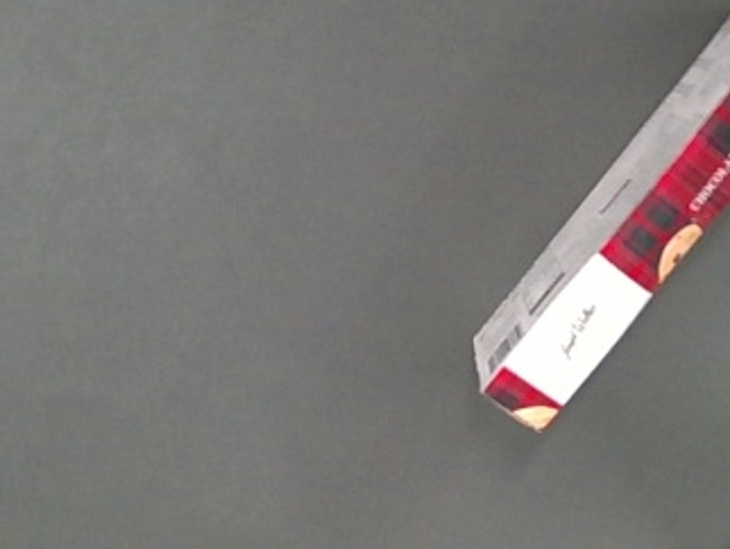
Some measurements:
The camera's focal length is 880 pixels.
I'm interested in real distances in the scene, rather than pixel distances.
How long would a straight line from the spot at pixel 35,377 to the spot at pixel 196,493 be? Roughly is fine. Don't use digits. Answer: one hundred twelve millimetres
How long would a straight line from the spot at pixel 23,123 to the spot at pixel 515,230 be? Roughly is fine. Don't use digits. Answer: two hundred sixty-two millimetres
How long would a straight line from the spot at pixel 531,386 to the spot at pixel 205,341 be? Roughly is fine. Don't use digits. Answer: one hundred ninety-two millimetres
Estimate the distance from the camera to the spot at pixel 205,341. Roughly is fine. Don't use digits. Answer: five hundred eighteen millimetres
